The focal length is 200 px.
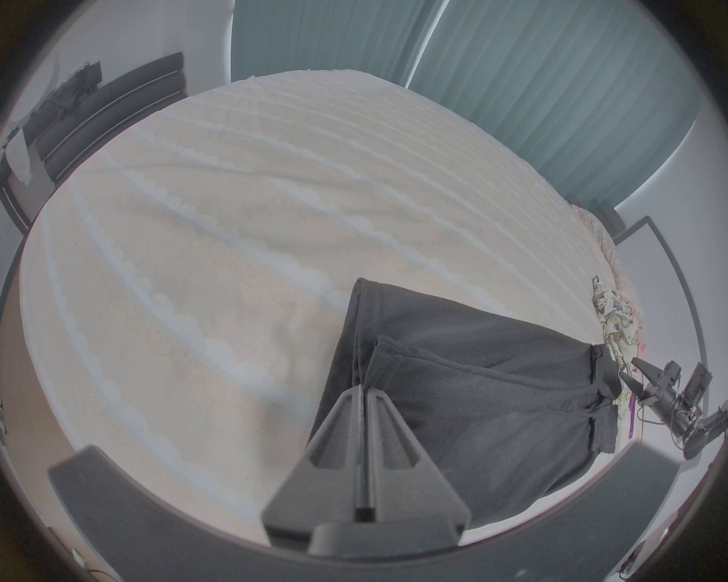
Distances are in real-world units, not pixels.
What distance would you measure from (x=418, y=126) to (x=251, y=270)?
51.7cm

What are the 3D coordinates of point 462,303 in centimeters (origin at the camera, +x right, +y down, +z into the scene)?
(8.9, 1.1, 16.5)

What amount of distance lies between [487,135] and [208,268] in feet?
3.743

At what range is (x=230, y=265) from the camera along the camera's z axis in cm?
12.9

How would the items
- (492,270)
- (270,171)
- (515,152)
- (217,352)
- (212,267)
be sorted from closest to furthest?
(217,352), (212,267), (270,171), (492,270), (515,152)

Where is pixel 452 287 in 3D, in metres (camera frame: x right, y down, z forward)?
(0.087, -0.004, 0.182)

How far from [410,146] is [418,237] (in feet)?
0.776

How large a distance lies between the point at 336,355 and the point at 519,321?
0.195 metres

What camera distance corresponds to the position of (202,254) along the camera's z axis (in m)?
0.125

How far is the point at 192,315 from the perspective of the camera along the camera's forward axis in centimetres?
10.6

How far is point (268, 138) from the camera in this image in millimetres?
210

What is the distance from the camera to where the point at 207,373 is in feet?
0.314

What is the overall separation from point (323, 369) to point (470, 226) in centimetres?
24.9

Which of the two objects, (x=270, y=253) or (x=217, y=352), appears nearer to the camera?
(x=217, y=352)

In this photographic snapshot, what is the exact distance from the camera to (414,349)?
5.39 inches

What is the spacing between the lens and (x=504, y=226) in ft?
0.913

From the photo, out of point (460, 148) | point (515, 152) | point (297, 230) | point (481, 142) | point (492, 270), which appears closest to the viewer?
point (297, 230)

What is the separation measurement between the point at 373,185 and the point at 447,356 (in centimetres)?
19.8

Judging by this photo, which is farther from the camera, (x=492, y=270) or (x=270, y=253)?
(x=492, y=270)

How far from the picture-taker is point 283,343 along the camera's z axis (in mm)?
119

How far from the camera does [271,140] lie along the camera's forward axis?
210 millimetres

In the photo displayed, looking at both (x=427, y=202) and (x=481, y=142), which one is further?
(x=481, y=142)

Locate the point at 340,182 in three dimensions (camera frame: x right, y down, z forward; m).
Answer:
(-0.026, -0.122, 0.203)
